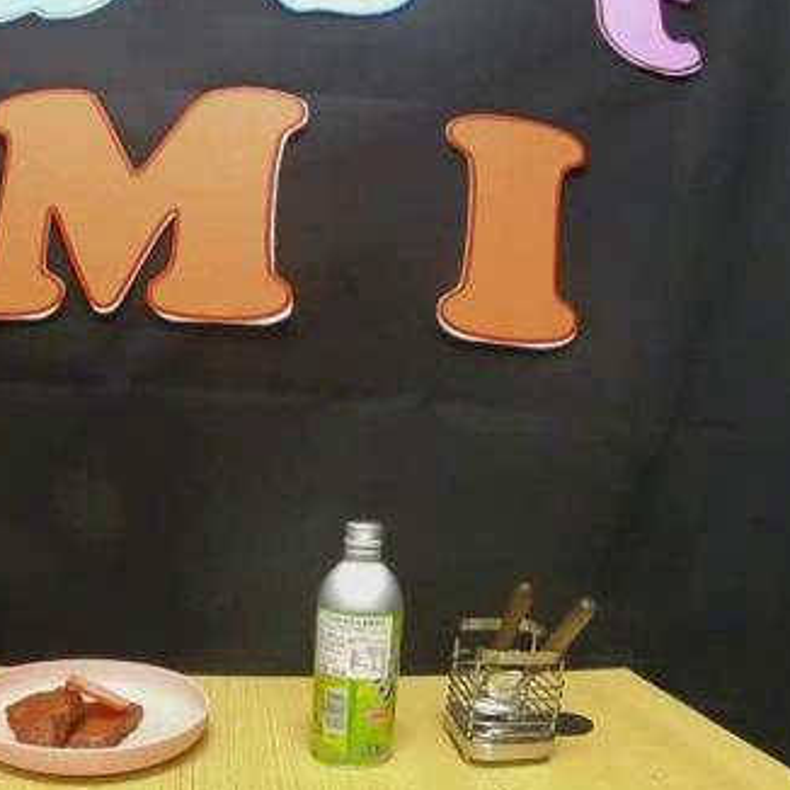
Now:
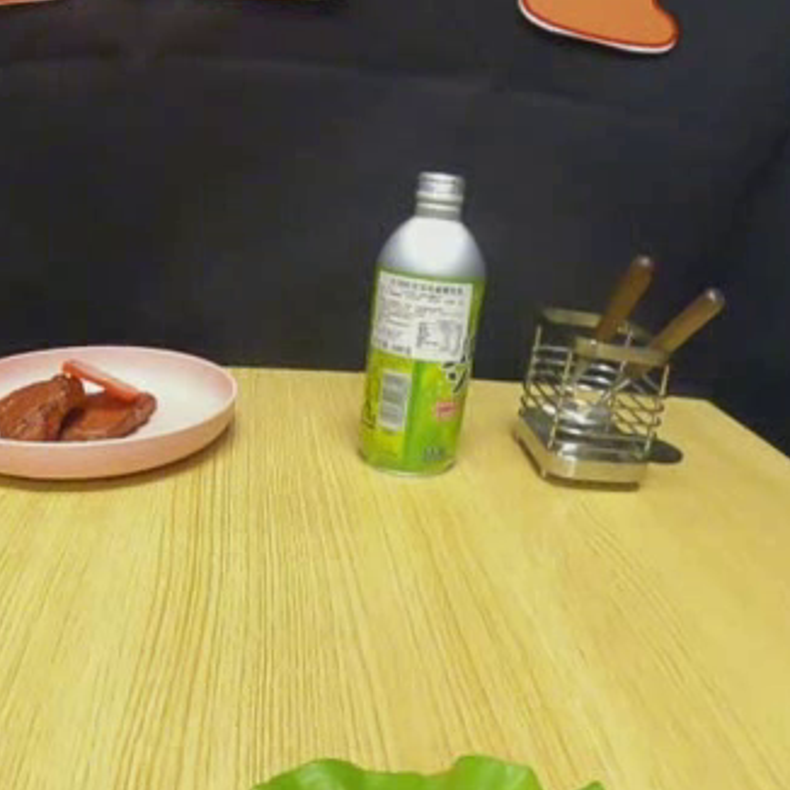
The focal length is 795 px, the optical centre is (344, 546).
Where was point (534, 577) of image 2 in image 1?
out of view
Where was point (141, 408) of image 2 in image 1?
[131, 716]
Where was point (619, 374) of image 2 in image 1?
[523, 669]
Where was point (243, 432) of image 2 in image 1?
[216, 736]
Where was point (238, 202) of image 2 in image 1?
[205, 518]
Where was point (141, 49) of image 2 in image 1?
[117, 374]
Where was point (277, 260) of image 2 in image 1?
[236, 576]
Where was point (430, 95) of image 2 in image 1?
[363, 415]
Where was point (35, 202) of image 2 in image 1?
[30, 513]
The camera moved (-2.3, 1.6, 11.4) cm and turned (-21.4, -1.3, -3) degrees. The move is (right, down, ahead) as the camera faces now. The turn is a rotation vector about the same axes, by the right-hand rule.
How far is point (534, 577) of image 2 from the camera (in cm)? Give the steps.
In image 1: out of view, so can't triangulate
Depth by eye ≈ 38.4 cm
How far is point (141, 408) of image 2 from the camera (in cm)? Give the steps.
In image 1: (131, 716)
Lens distortion: too large to triangulate
Depth by eye ≈ 53.4 cm
